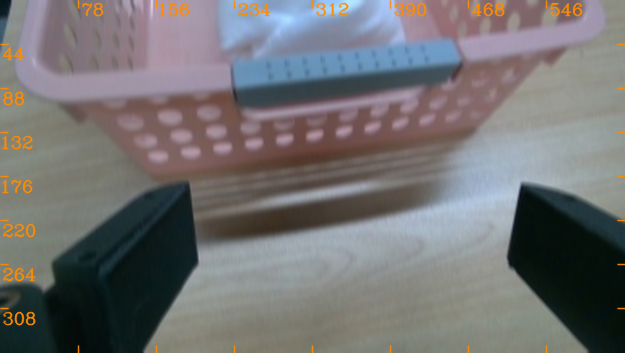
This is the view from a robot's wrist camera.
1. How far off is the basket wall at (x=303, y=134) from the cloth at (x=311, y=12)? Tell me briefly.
About 56 mm apart.
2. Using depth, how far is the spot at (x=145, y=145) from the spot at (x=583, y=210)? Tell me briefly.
~154 mm
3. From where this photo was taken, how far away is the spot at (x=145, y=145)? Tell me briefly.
Roughly 153 mm from the viewpoint.
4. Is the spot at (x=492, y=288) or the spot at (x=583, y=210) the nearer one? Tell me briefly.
I'd say the spot at (x=583, y=210).
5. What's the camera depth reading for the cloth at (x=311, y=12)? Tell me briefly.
160 mm.
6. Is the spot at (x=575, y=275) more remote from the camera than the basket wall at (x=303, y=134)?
no
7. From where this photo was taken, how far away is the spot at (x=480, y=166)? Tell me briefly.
I'd estimate 199 mm.
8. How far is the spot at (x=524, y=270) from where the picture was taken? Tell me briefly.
Looks like 90 mm.
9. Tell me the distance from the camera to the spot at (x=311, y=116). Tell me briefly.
It's roughly 159 mm from the lens.
